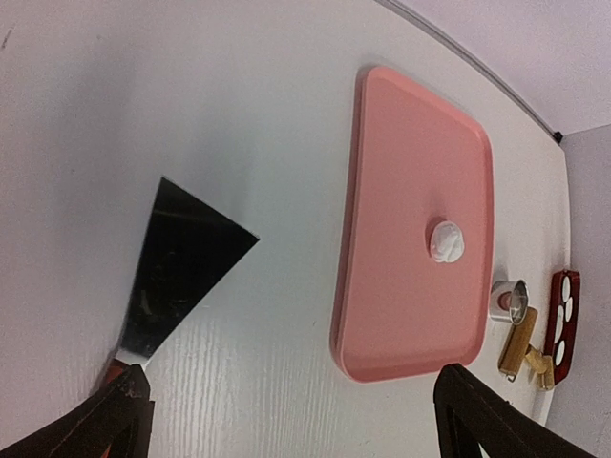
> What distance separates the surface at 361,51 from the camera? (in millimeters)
Approximately 306 millimeters.
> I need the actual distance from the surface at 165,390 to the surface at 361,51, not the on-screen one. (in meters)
Approximately 0.358 meters.
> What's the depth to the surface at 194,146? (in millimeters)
Approximately 225 millimeters.
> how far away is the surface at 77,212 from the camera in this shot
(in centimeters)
Approximately 18.5 centimeters.
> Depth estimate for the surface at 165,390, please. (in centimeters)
Approximately 19.8 centimeters.
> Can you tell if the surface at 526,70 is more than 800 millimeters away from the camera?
No.
